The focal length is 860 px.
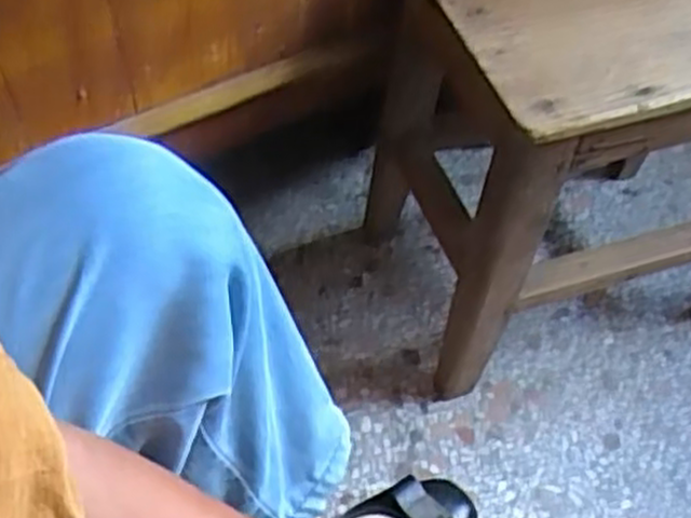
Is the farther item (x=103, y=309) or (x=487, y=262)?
(x=487, y=262)

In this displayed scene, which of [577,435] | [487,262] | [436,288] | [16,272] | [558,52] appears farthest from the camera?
[436,288]

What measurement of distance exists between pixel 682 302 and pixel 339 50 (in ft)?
1.456

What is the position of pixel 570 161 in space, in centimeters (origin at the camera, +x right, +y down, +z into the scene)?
(14.8, -6.4, 56.5)

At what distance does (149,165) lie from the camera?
34.9cm

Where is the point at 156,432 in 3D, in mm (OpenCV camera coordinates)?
(-81, 74, 369)

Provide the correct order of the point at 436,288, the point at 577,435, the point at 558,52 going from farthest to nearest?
the point at 436,288 > the point at 577,435 > the point at 558,52

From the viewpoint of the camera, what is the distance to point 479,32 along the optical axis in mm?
581

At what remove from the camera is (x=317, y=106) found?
0.771 metres

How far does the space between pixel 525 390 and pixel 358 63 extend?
338 millimetres

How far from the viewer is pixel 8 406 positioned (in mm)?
275

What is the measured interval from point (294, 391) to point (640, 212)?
0.622 meters

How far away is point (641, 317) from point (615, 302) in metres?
0.029

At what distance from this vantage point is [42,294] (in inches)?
12.71

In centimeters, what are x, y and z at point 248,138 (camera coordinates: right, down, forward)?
(-8.2, -10.3, 73.8)

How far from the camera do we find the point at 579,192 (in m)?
0.950

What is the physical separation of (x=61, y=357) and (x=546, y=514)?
525 mm

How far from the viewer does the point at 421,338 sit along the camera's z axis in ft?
2.742

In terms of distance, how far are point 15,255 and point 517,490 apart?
54.3 centimetres

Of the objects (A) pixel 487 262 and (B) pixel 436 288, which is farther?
(B) pixel 436 288

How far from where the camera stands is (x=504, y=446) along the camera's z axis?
76.8 centimetres

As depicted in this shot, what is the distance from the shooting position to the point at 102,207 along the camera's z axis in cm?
32.4

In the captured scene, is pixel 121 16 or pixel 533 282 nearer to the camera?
pixel 121 16
